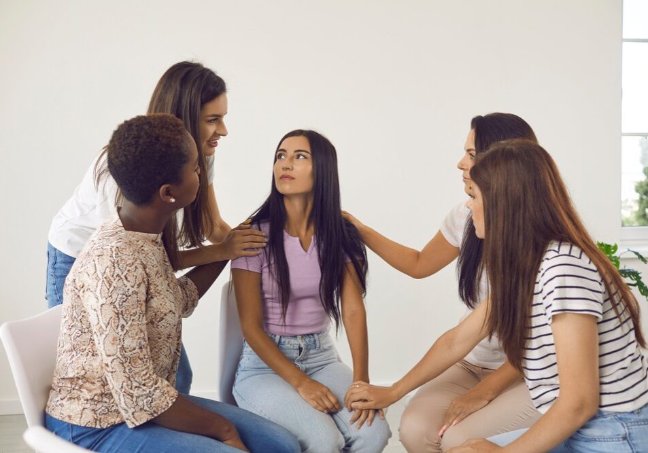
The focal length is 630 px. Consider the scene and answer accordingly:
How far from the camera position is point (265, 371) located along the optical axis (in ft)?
5.94

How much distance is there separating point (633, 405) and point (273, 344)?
94 centimetres

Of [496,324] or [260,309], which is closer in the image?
[496,324]

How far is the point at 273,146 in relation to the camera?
330cm

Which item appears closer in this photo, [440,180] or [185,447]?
[185,447]

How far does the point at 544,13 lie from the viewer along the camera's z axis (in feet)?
11.3

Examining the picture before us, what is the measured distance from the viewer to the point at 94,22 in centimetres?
315

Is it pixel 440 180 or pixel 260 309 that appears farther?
pixel 440 180

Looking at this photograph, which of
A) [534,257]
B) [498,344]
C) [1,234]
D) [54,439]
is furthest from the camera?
[1,234]

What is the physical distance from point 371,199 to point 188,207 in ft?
5.64

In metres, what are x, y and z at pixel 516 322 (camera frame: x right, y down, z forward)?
(0.40, 0.20, 1.32)

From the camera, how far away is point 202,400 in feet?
5.18

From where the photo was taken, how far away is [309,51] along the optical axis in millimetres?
3295

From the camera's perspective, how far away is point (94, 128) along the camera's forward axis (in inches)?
126

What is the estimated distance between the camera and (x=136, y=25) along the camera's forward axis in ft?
10.4

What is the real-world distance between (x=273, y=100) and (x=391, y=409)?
5.67 feet

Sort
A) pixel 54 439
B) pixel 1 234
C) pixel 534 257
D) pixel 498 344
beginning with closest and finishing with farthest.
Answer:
pixel 54 439 → pixel 534 257 → pixel 498 344 → pixel 1 234

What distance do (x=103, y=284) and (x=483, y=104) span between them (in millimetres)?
2697

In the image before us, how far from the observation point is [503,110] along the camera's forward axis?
11.4 ft

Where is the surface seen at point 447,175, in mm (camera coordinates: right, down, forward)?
(667, -276, 3428)

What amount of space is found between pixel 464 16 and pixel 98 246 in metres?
2.71

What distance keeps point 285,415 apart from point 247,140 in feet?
6.33

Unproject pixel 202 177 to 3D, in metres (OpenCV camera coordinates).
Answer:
(-0.35, -0.14, 1.83)
